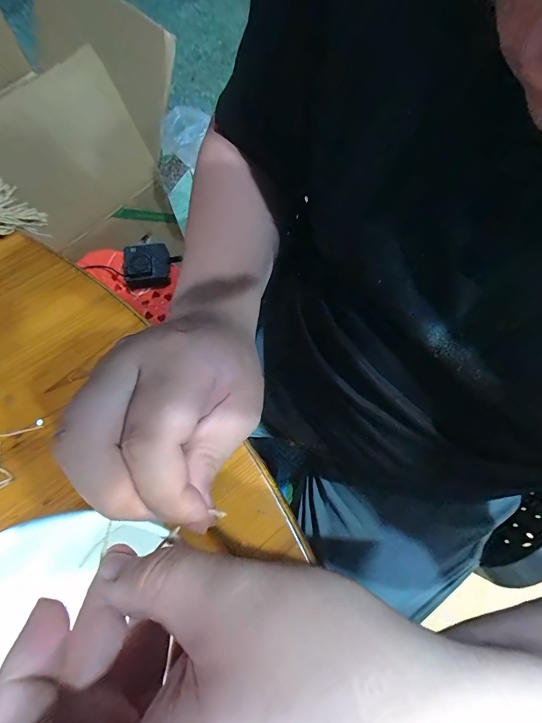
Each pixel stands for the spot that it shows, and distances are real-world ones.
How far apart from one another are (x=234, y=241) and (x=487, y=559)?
1.461ft

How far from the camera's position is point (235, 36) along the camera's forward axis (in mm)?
1501

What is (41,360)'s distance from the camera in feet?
1.037

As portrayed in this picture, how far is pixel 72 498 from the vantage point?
282 mm

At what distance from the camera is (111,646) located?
0.124m

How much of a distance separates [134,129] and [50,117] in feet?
0.966

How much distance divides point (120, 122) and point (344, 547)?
952 mm

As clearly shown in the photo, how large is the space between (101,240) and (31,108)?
240mm

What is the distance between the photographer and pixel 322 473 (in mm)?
481

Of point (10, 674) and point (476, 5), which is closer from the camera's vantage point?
point (10, 674)

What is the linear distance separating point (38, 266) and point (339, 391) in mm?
319

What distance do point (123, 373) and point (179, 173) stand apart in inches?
52.85

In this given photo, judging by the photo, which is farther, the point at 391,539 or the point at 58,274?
the point at 391,539

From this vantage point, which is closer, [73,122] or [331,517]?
[331,517]

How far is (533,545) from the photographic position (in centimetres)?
36.8

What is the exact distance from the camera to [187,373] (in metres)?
0.151

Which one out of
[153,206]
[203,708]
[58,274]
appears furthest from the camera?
[153,206]

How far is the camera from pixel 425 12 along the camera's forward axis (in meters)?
0.255

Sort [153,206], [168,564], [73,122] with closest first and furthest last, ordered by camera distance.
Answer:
[168,564]
[73,122]
[153,206]

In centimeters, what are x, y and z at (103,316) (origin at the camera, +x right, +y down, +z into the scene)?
(-16.0, -4.3, 33.0)

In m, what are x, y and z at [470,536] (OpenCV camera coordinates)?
(0.222, 0.194, 0.384)

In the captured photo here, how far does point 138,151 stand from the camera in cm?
90.5

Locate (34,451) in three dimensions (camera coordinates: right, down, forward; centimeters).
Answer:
(-19.9, 7.5, 29.1)
